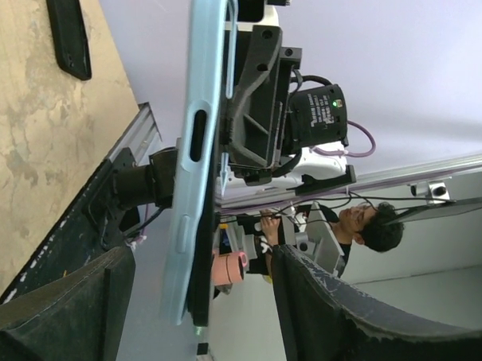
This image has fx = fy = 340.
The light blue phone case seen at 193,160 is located 2 inches from the end effector's fingertips.
